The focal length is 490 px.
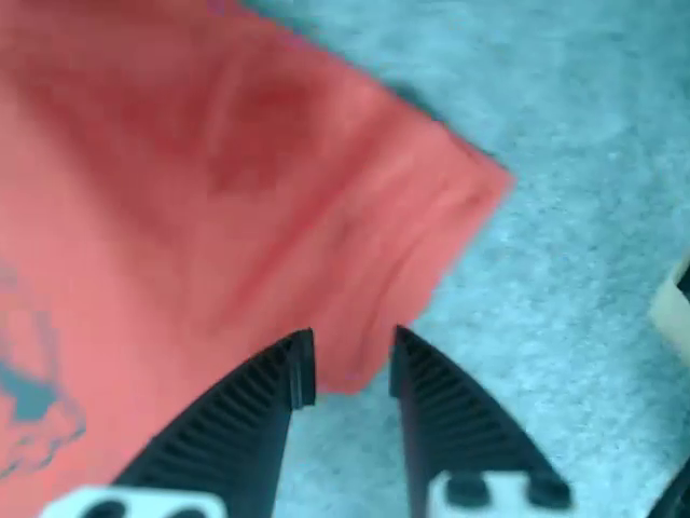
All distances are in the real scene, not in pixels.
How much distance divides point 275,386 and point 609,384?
0.152 metres

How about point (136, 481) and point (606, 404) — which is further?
point (606, 404)

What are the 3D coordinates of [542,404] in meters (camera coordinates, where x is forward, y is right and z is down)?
(0.202, 0.085, 0.061)

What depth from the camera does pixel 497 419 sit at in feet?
0.307

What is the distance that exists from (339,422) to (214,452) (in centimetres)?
12.3

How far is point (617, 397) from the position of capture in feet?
0.656

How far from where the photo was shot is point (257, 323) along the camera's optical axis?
0.580 ft

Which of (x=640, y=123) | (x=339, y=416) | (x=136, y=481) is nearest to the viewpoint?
(x=136, y=481)

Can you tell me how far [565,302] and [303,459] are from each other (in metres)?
0.127

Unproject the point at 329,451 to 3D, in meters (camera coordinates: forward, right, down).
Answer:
(0.214, -0.003, 0.086)

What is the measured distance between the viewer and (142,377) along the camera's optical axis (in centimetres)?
19.1

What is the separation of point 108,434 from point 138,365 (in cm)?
4.3

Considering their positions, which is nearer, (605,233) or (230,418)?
(230,418)

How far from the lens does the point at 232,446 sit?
90mm

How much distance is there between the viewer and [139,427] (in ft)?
0.673

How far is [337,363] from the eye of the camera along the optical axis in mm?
185

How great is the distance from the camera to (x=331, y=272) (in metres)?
0.164

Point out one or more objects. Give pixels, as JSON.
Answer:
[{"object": "red shirt", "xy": [216, 216]}]
